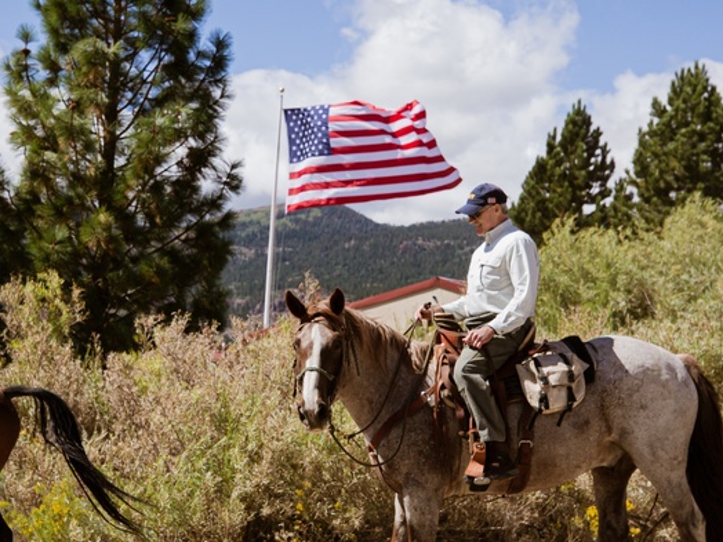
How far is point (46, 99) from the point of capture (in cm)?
2306

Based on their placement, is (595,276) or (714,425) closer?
(714,425)

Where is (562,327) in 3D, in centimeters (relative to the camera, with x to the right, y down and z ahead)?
(231, 65, 1406)

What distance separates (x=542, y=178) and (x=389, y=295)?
13.3 m

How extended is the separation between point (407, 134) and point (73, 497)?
1070cm

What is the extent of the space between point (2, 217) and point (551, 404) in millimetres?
17668

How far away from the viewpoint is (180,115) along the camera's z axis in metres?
22.9

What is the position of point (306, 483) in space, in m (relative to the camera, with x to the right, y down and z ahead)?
(-0.48, 1.88, 10.76)

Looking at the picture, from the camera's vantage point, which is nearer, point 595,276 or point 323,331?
point 323,331

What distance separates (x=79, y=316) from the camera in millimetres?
17515

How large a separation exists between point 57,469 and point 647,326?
6.42 meters

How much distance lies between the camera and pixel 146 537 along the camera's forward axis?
1010 cm

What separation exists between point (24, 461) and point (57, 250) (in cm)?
1116

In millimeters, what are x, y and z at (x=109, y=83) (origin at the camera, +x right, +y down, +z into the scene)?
(-4722, -3509, 23090)

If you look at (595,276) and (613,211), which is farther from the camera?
(613,211)

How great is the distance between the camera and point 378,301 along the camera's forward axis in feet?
135

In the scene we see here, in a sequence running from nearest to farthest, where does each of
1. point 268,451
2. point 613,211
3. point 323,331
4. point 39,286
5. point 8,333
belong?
1. point 323,331
2. point 268,451
3. point 39,286
4. point 8,333
5. point 613,211

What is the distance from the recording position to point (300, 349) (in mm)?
7262

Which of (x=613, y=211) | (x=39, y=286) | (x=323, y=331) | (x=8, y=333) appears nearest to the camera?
(x=323, y=331)

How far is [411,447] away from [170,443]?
4.21 m

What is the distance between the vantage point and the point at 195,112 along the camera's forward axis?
23034 millimetres

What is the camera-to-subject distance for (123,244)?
73.9ft

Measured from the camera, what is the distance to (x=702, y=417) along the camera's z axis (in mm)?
8217
